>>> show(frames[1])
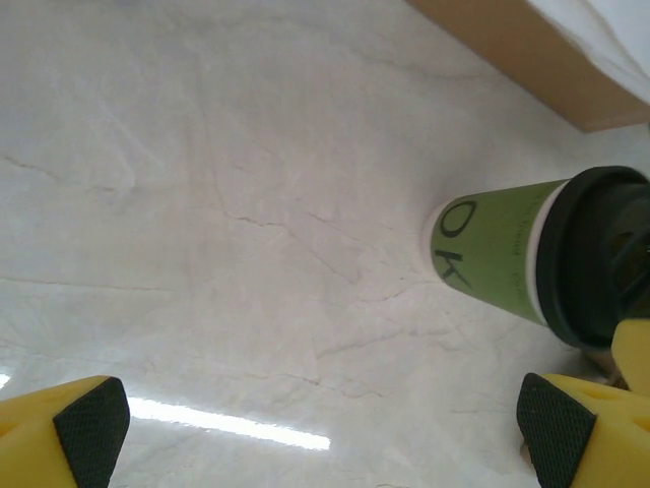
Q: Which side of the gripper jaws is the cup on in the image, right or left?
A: right
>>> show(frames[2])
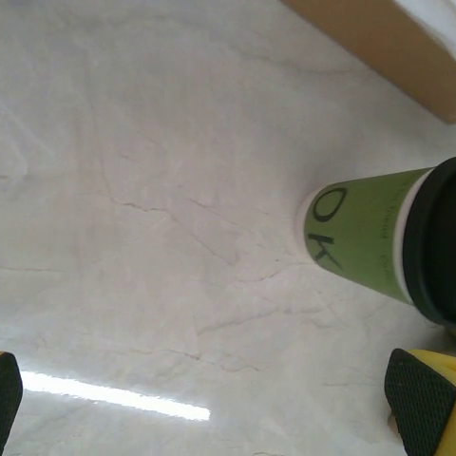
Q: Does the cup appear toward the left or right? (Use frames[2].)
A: right
